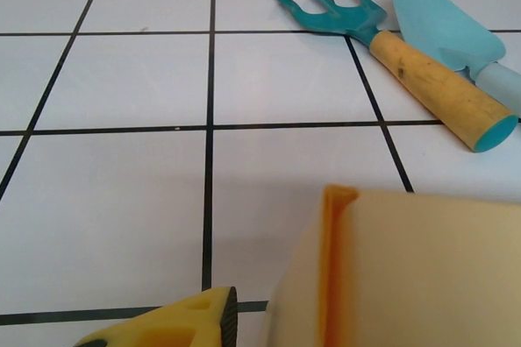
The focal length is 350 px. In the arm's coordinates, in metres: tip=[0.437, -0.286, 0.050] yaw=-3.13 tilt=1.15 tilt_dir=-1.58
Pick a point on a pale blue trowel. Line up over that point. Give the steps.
Pale blue trowel: pixel (446, 22)
Spot straight below the gripper: (254, 344)
Offset right in the picture ≈ 0.137 m
Offset up in the picture ≈ 0.212 m
Picture right, in the arm's axes = (cos(yaw), sin(yaw)) = (cos(-3.13), sin(-3.13)) = (-1.000, -0.012)
Picture up, in the arm's axes = (-sin(yaw), cos(yaw)) = (0.012, -1.000)
Move = offset right × picture right + offset up × picture up = 0.137 × (-1.000, -0.012) + 0.212 × (0.012, -1.000) = (-0.134, -0.214) m
Goal = tip + move = (0.437, -0.286) + (-0.134, -0.214) = (0.303, -0.500) m
Length of the move = √((-0.134)² + (-0.214)²) = 0.252 m
Lined up before moving (within 0.02 m)? 0.252 ≥ 0.02, so no
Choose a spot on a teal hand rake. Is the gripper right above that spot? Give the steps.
Teal hand rake: pixel (389, 44)
Spot straight below the gripper: (254, 344)
Offset right in the picture ≈ 0.085 m
Offset up in the picture ≈ 0.175 m
Picture right, in the arm's axes = (cos(yaw), sin(yaw)) = (cos(-3.13), sin(-3.13)) = (-1.000, -0.012)
Picture up, in the arm's axes = (-sin(yaw), cos(yaw)) = (0.012, -1.000)
Move = offset right × picture right + offset up × picture up = 0.085 × (-1.000, -0.012) + 0.175 × (0.012, -1.000) = (-0.083, -0.176) m
Goal = tip + move = (0.437, -0.286) + (-0.083, -0.176) = (0.354, -0.462) m
Length of the move = √((-0.083)² + (-0.176)²) = 0.195 m
Lined up (within 0.02 m)? 0.195 ≥ 0.02, so no
